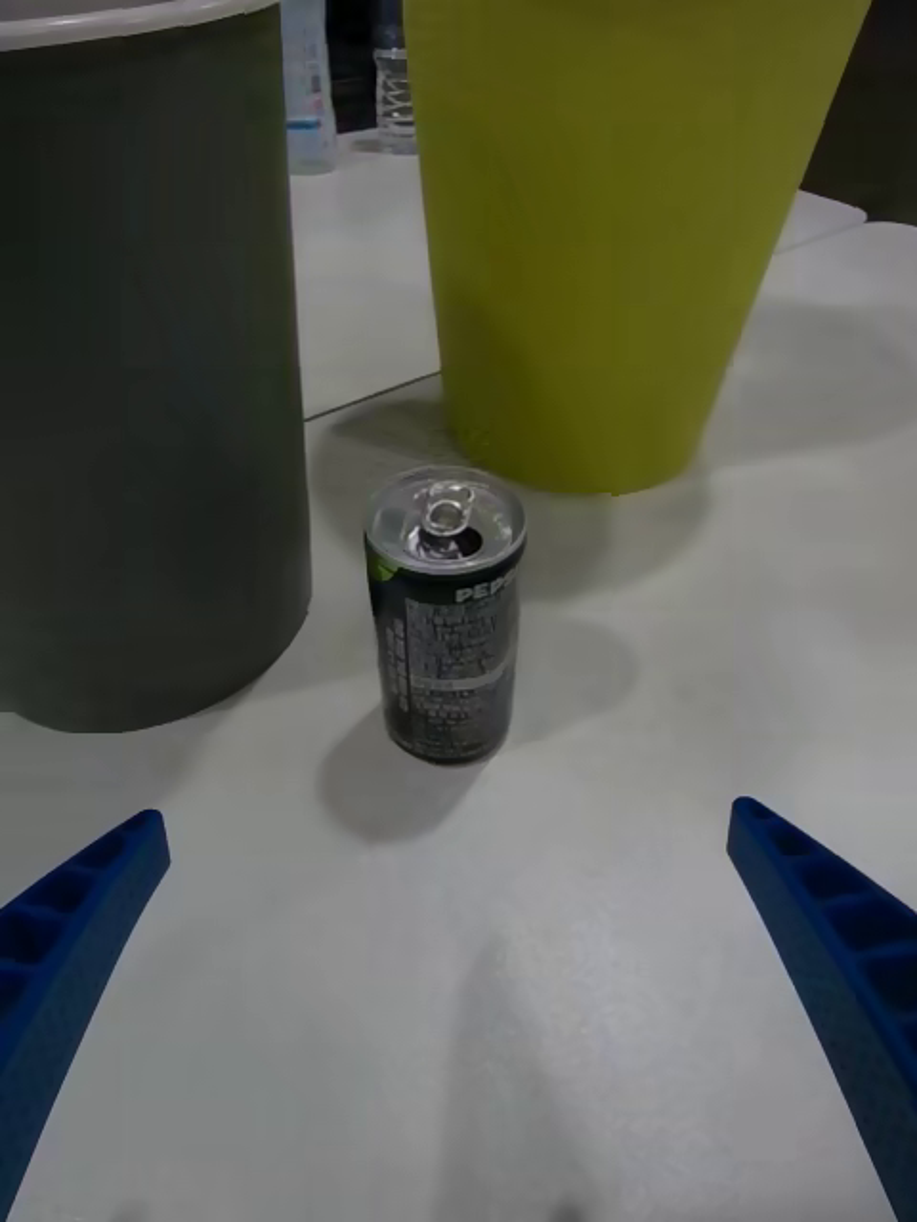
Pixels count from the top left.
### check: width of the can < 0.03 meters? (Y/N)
N.

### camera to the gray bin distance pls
Somewhere near 0.241 meters.

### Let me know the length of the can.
Best guess, 0.112 meters.

